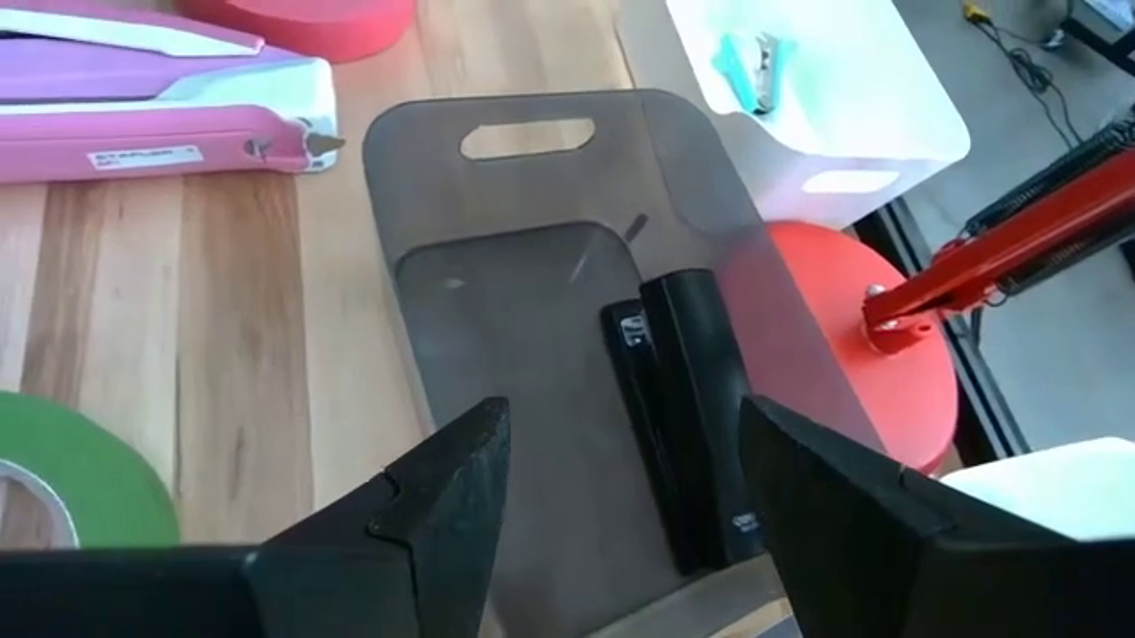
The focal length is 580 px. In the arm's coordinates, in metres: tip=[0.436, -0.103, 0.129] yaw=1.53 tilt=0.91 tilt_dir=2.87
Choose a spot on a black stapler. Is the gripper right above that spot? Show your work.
Black stapler: at (688, 417)
Where the gripper would land: (507, 531)
Gap right in the image ≈ 0.061 m
Gap up in the image ≈ 0.039 m
Image right, in the arm's axes = (cos(yaw), sin(yaw)) = (cos(1.53), sin(1.53)) = (0.041, 0.999)
Image up, in the arm's axes = (-sin(yaw), cos(yaw)) = (-0.999, 0.041)
Move = gap right × image right + gap up × image up = 0.061 × (0.041, 0.999) + 0.039 × (-0.999, 0.041) = (-0.036, 0.063) m
Target = tip + move = (0.436, -0.103) + (-0.036, 0.063) = (0.400, -0.040) m
Length of the move = √((-0.036)² + 0.063²) = 0.073 m
Lined up (within 0.02 m)? 0.073 ≥ 0.02, so no
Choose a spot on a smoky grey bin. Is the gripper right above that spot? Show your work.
Smoky grey bin: at (568, 337)
Where the gripper would land: (507, 531)
Gap right in the image ≈ 0.023 m
Gap up in the image ≈ 0.086 m
Image right, in the arm's axes = (cos(yaw), sin(yaw)) = (cos(1.53), sin(1.53)) = (0.041, 0.999)
Image up, in the arm's axes = (-sin(yaw), cos(yaw)) = (-0.999, 0.041)
Move = gap right × image right + gap up × image up = 0.023 × (0.041, 0.999) + 0.086 × (-0.999, 0.041) = (-0.085, 0.027) m
Target = tip + move = (0.436, -0.103) + (-0.085, 0.027) = (0.351, -0.076) m
Length of the move = √((-0.085)² + 0.027²) = 0.089 m
Lined up (within 0.02 m)? 0.089 ≥ 0.02, so no
